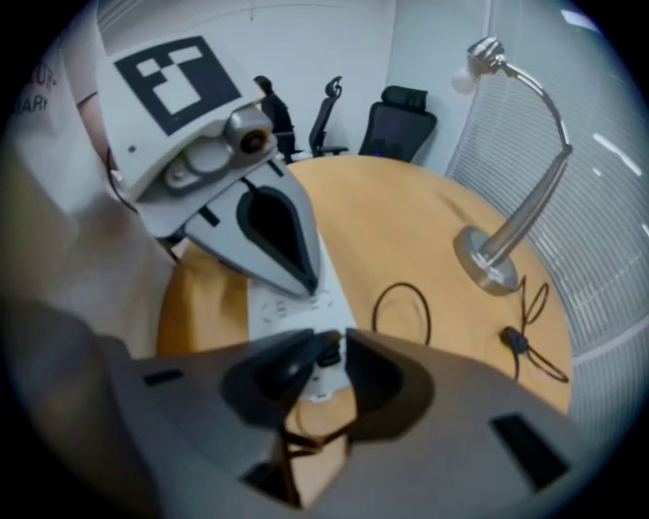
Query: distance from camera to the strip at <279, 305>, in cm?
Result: 13.4
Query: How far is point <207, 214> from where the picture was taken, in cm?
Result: 7.5
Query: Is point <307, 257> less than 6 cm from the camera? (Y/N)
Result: N.
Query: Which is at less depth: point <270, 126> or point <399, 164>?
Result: point <270, 126>
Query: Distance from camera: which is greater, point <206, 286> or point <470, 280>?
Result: point <470, 280>
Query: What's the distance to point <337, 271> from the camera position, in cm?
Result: 18.8
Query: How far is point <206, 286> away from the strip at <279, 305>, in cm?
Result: 10.9
